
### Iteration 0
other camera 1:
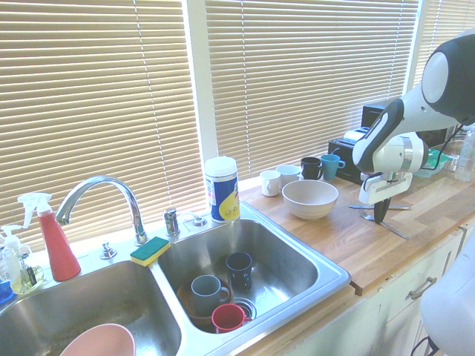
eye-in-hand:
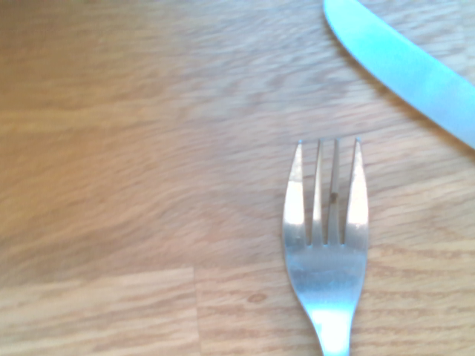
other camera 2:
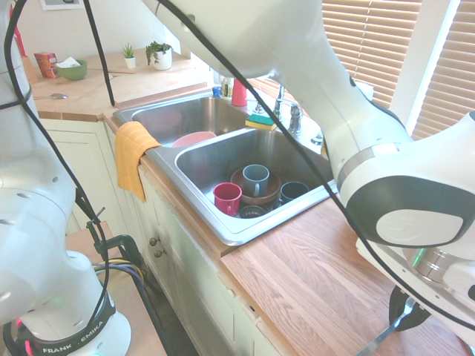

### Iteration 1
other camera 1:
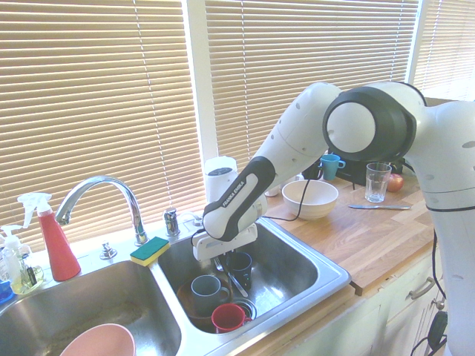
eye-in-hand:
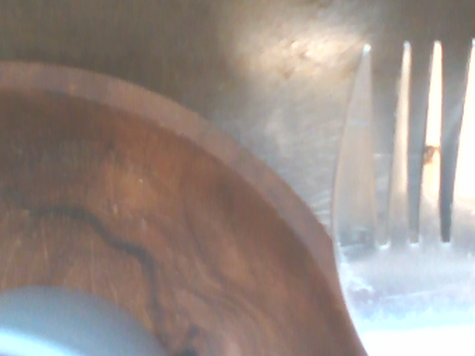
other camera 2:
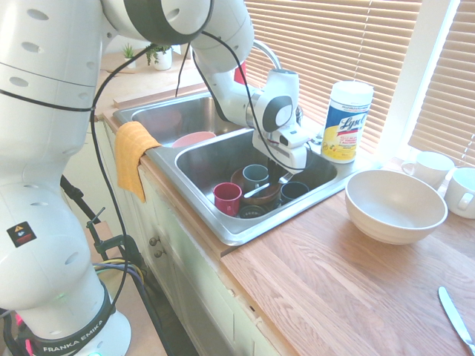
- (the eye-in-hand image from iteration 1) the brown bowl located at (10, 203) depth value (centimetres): 23.1
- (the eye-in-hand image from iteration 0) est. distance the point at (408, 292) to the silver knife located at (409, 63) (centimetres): 9.7
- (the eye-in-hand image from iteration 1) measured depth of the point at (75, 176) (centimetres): 23.0
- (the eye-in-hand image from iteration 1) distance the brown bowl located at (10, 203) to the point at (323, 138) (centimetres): 8.6
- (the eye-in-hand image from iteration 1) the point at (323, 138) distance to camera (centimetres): 22.6
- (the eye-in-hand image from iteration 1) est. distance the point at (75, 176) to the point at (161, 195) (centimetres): 2.4
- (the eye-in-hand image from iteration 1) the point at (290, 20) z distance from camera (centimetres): 22.1
